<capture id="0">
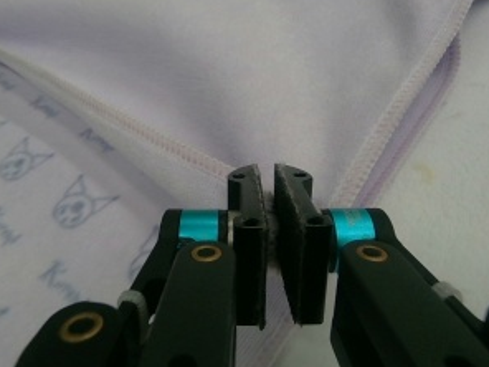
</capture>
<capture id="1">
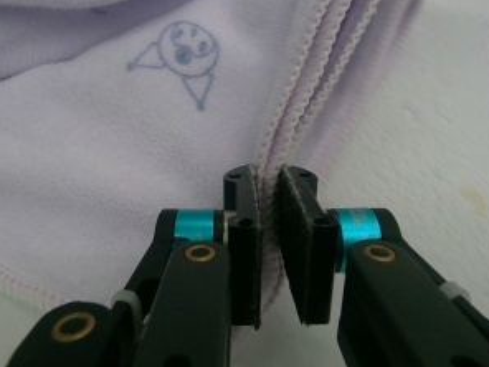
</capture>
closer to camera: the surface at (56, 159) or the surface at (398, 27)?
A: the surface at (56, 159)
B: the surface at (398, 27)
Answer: A
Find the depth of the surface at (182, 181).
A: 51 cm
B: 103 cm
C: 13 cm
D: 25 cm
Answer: C
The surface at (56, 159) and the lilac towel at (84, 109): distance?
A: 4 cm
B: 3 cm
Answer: B
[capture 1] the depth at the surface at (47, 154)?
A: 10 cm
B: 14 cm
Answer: B
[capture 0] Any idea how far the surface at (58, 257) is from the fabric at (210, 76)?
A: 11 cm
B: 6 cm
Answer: A
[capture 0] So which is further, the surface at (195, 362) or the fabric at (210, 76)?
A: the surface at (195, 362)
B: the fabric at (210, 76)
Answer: B
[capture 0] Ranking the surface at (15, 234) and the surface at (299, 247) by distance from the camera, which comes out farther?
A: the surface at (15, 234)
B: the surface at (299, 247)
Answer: A
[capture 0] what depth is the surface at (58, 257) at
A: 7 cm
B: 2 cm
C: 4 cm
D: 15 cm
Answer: D
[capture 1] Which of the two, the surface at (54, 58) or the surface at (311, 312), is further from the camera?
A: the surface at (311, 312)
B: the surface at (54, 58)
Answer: B
